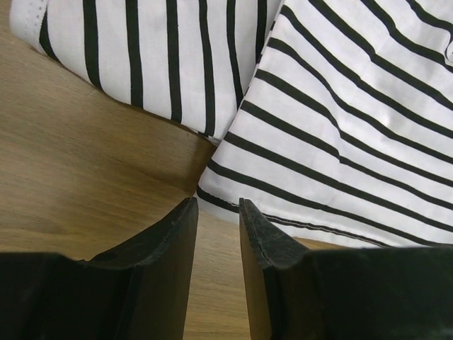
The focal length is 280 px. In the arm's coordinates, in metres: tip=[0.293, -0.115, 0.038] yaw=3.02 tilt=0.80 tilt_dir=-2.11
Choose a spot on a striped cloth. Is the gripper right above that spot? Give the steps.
Striped cloth: pixel (337, 144)
Going straight down, the gripper lands at: (208, 197)
Gap right in the picture ~ 0.086 m
Gap up in the picture ~ 0.029 m
Picture right, in the arm's axes = (cos(yaw), sin(yaw)) = (cos(3.02), sin(3.02)) = (-0.993, 0.121)
Picture up, in the arm's axes = (-sin(yaw), cos(yaw)) = (-0.121, -0.993)
Move = gap right * picture right + gap up * picture up = 0.086 * (-0.993, 0.121) + 0.029 * (-0.121, -0.993) = (-0.089, -0.018) m
Goal = tip + move = (0.293, -0.115) + (-0.089, -0.018) = (0.204, -0.133) m
Distance to move = sqrt((-0.089)**2 + (-0.018)**2) = 0.091 m
Lined up (within 0.02 m)? 0.091 >= 0.02, so no
